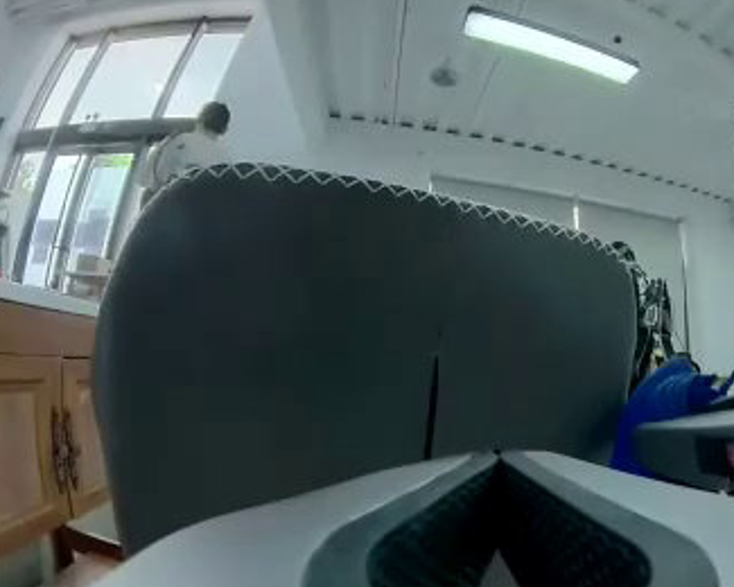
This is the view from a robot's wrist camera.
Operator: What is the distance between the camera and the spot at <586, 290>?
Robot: roughly 17.1 centimetres
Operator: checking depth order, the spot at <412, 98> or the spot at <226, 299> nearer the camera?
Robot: the spot at <226, 299>
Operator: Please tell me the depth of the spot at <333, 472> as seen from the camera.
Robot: roughly 16.6 centimetres
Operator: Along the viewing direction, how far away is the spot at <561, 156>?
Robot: roughly 312.3 centimetres
